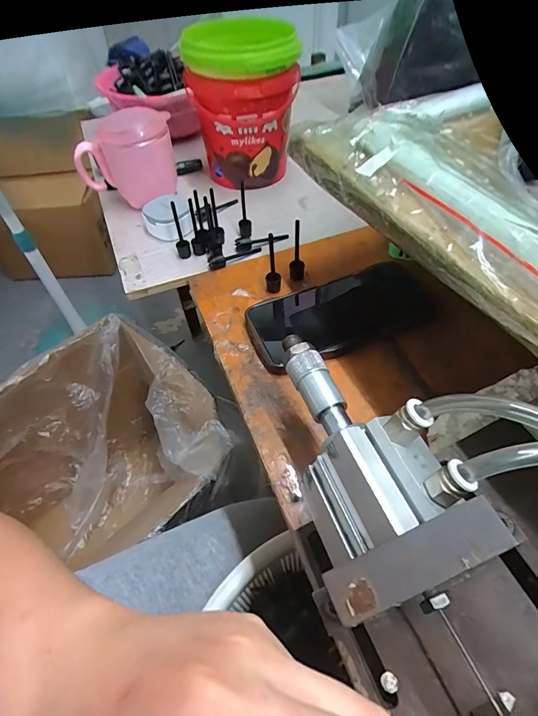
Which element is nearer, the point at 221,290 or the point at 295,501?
the point at 295,501

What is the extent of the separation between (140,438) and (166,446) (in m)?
0.32

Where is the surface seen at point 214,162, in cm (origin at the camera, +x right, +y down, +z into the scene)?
(-7.0, -24.9, 49.0)

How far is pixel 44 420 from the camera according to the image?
778mm

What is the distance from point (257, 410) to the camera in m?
0.30

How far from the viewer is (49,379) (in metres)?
0.72

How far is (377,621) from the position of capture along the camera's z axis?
194mm

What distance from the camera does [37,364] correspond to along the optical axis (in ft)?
2.20

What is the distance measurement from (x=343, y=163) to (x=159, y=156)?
0.28m

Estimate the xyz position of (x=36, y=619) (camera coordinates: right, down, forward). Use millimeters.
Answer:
(-91, 102, 150)

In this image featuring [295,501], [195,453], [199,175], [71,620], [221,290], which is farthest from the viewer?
[195,453]

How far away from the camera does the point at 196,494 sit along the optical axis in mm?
552

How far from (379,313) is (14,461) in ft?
2.62

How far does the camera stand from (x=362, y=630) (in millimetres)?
194

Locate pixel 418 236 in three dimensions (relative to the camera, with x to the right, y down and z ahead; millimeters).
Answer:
(84, -68, 215)

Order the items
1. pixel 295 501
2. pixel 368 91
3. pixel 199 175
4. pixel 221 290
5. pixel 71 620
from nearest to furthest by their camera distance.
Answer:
1. pixel 71 620
2. pixel 295 501
3. pixel 221 290
4. pixel 368 91
5. pixel 199 175

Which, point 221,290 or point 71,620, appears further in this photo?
point 221,290

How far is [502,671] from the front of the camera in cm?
17.2

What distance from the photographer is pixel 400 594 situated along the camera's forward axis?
0.14 metres

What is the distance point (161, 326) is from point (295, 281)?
1.02 meters

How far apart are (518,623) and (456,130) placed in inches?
12.03

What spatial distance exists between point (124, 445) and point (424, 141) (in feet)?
2.91

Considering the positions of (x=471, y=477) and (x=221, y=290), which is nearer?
(x=471, y=477)
